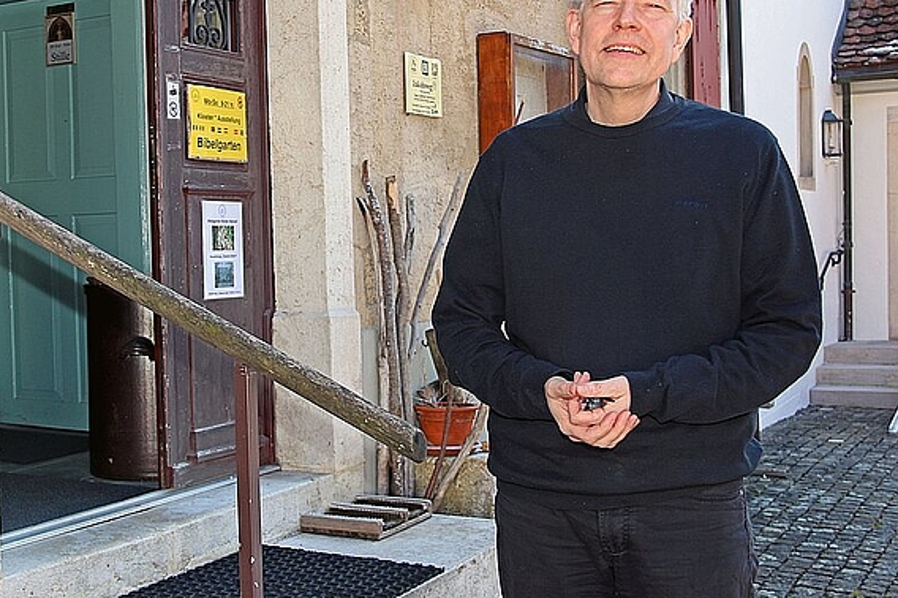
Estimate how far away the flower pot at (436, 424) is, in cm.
514.5
